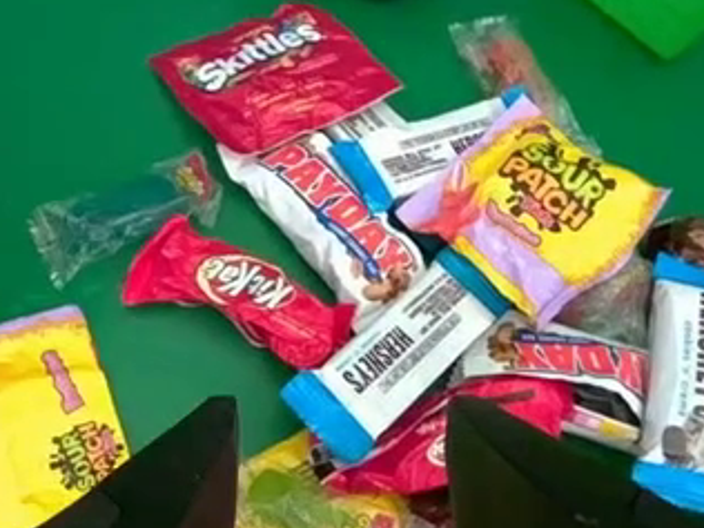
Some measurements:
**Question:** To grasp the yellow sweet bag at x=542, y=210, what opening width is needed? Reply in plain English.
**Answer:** The estimated width of the yellow sweet bag at x=542, y=210 is 0.07 metres.

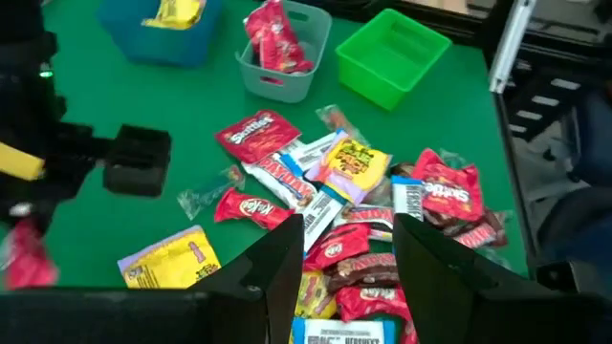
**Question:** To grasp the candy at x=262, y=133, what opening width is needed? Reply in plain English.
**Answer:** The estimated width of the candy at x=262, y=133 is 0.08 metres.

